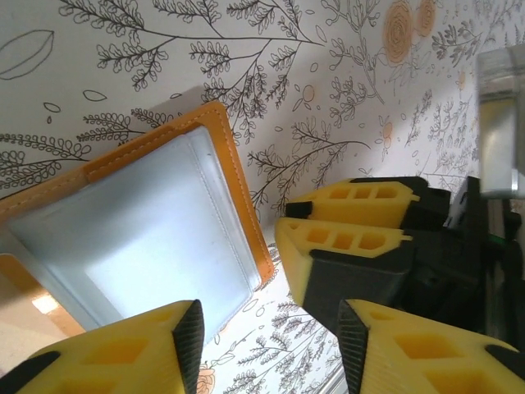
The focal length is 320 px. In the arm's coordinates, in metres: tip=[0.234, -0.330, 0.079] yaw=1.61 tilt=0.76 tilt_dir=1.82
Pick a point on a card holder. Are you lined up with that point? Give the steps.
Card holder: at (150, 235)
Where the gripper would land if lowered straight down: (182, 253)
Error right in the picture ~ -0.012 m
Error up in the picture ~ 0.011 m
Picture right, in the arm's axes = (cos(yaw), sin(yaw)) = (cos(1.61), sin(1.61)) = (-0.039, 0.999)
Picture up, in the arm's axes = (-sin(yaw), cos(yaw)) = (-0.999, -0.039)
Move = error right * picture right + error up * picture up = -0.012 * (-0.039, 0.999) + 0.011 * (-0.999, -0.039) = (-0.011, -0.012) m
New position = tip + move = (0.234, -0.330) + (-0.011, -0.012) = (0.223, -0.342) m
Distance to move = sqrt((-0.011)**2 + (-0.012)**2) = 0.016 m
Lined up (within 0.02 m)? 0.016 < 0.02, so yes
